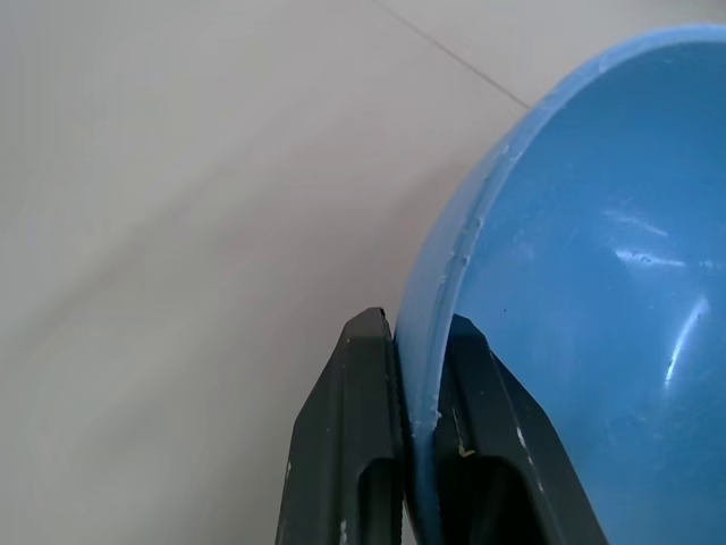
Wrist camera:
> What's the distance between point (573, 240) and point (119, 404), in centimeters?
13.8 cm
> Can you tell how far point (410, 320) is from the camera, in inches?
2.9 in
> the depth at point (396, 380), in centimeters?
6.8 cm
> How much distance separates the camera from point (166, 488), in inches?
4.6 in
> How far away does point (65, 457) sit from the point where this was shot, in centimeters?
11.8 cm
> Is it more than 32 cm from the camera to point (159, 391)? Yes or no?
No
